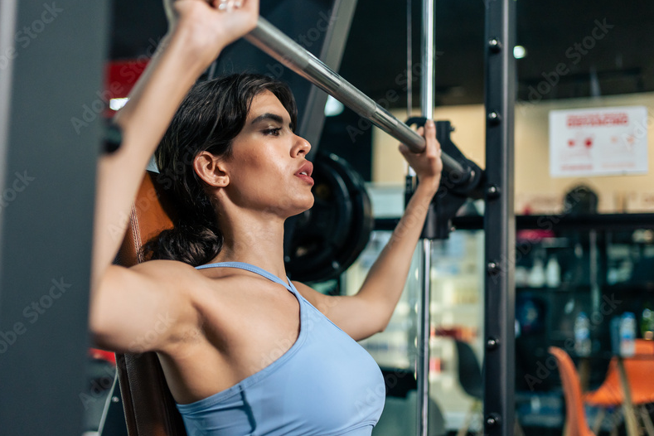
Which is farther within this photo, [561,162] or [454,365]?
[454,365]

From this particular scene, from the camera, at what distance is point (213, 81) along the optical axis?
1290 mm

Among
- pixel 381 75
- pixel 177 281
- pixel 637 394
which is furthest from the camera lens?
pixel 381 75

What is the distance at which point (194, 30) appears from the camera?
1.98 ft

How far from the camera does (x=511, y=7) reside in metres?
1.66

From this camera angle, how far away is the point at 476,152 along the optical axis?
5136mm

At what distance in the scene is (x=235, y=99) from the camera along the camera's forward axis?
1256 mm

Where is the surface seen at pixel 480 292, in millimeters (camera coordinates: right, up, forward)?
(1380, -668, 5906)

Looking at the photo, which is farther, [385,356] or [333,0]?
[385,356]

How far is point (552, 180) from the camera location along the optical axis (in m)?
4.52

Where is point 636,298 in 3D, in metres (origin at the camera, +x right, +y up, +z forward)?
(2.12, -0.55, 4.48)

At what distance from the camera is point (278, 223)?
129 centimetres

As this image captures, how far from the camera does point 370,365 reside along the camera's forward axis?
1.16m

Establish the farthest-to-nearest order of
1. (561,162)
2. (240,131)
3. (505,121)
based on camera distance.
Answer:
(561,162)
(505,121)
(240,131)

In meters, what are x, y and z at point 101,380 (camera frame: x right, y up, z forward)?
(-1.35, -0.98, 3.96)

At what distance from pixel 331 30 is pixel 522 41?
2831 millimetres

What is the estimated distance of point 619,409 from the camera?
4.43 metres

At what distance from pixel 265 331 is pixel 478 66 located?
13.2 ft

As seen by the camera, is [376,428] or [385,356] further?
[385,356]

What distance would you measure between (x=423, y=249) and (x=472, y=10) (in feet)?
8.70

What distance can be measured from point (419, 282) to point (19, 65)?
4.44 ft

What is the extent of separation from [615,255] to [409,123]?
362 centimetres

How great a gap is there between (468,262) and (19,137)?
5831 millimetres
